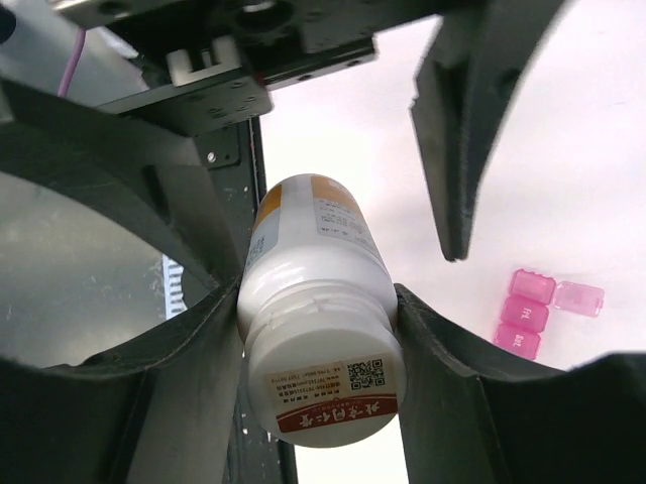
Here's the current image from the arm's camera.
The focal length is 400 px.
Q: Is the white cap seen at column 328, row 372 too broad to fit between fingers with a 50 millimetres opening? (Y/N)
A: N
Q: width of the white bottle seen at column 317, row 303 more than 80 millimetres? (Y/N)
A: N
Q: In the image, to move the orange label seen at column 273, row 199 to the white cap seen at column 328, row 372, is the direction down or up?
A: Down
